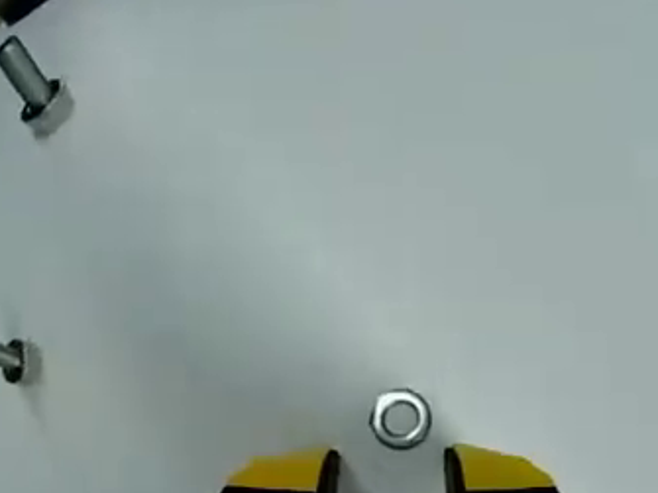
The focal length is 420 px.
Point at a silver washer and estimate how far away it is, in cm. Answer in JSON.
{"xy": [393, 399], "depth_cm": 13.3}
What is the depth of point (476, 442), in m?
0.126
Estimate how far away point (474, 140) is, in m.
0.176
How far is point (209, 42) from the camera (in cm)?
21.7
